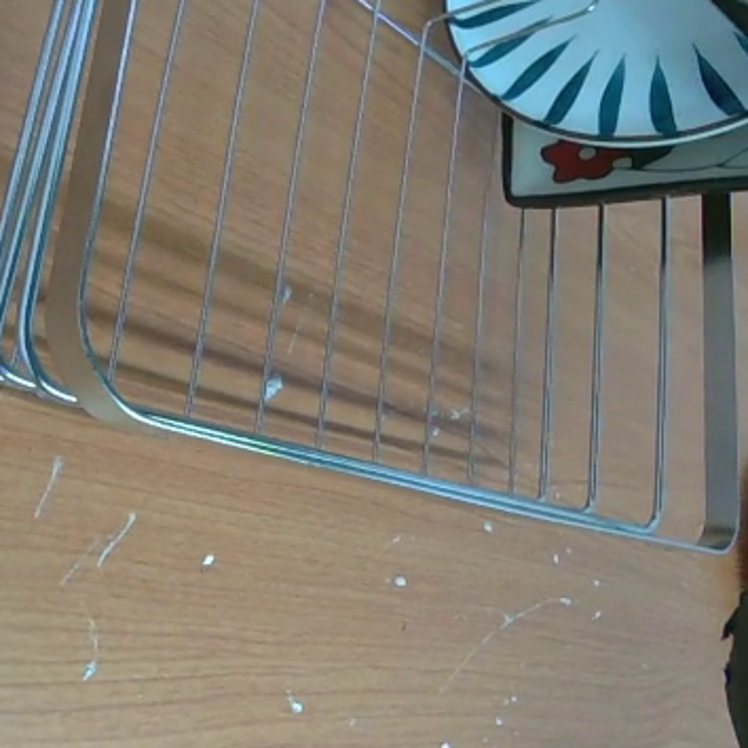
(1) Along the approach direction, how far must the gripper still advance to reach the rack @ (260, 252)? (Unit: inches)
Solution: 9.5 in more.
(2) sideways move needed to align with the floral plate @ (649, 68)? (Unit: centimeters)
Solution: 13.5 cm to the right, roughly.
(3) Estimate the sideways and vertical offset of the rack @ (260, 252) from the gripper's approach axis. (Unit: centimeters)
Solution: In the gripper frame, pointing the fingers straight at the rack @ (260, 252) calls for a shift of 3.2 cm to the left and 3.9 cm down.
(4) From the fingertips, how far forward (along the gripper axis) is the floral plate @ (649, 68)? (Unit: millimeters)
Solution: The floral plate @ (649, 68): 307 mm.
